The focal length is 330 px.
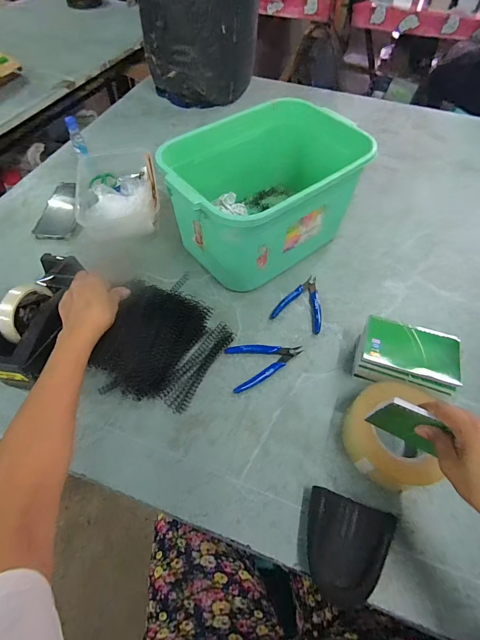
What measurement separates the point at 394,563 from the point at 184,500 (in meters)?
0.270

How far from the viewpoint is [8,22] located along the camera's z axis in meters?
1.669

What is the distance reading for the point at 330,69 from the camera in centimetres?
176.2

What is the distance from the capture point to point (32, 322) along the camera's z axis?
18.91 inches

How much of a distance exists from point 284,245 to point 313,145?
0.256 meters

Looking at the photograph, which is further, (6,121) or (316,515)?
(6,121)

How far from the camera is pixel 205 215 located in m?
0.491

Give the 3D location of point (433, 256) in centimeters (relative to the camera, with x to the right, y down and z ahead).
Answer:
(38.7, -12.7, 67.0)

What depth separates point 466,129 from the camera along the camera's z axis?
0.966 m

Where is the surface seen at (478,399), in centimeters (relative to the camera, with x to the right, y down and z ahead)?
(36.7, 12.2, 51.4)

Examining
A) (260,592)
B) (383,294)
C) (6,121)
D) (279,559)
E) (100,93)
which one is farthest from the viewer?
(100,93)

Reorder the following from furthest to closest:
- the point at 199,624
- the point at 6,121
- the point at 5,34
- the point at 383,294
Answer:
the point at 5,34 > the point at 6,121 > the point at 383,294 > the point at 199,624

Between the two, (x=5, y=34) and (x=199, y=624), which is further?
(x=5, y=34)

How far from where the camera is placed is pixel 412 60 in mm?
2184

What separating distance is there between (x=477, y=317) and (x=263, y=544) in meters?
0.510

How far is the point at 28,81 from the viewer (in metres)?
1.419

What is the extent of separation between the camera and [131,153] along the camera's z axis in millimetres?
875

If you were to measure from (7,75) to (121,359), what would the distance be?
59.90 inches

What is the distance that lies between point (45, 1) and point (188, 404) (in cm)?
254.0

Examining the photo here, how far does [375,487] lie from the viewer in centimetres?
44.7

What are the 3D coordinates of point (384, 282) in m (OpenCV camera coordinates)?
(0.276, -0.071, 0.641)

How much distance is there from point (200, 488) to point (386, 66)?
2558mm
